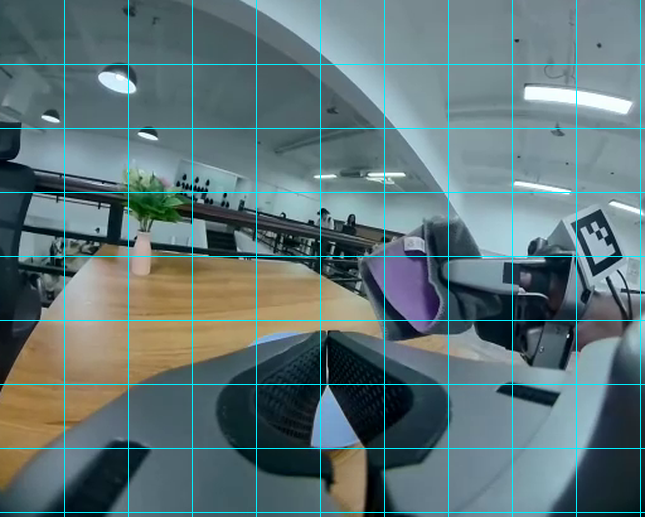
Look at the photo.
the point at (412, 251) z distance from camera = 0.20 metres
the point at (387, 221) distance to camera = 5.01 metres
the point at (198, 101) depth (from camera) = 3.03 metres
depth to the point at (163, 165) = 3.66 metres
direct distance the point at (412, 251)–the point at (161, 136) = 5.85 metres
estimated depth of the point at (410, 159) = 2.17 metres
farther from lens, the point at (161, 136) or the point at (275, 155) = the point at (275, 155)
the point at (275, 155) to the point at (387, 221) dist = 3.73 metres
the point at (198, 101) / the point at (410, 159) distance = 4.71 metres
